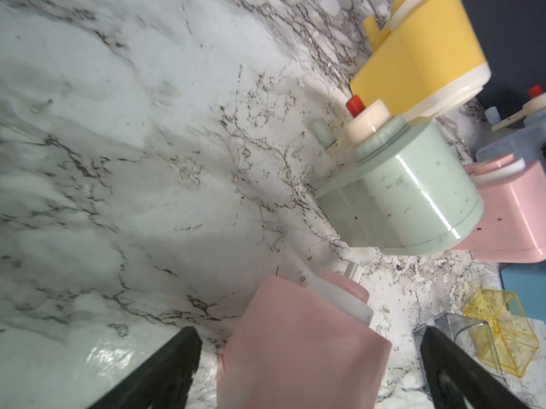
Should you shift left or right to be lined up with the pale green sharpener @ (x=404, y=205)? Format: JSON
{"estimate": "right"}
How far above or below the gripper's pointing line is the pale green sharpener in the wrist camera image? [mm] Format: JSON Positive means up.
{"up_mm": 40}
Suppose you drive the end effector forward by 20 millimeters. Would you still come up short of the pale green sharpener? Format: JSON
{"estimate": true}
